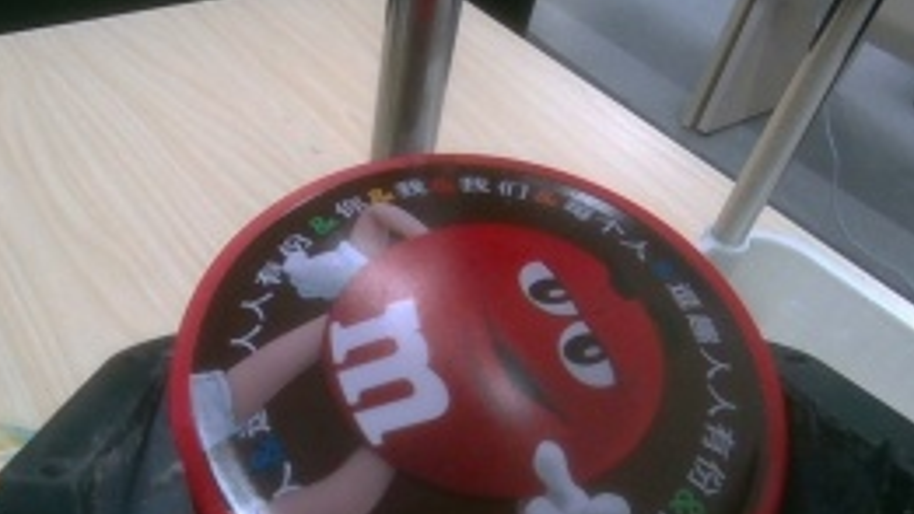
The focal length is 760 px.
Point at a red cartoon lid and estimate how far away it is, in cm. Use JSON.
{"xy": [474, 393], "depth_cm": 7.7}
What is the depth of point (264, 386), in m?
0.077
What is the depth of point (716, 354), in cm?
8.2
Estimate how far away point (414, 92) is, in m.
0.132
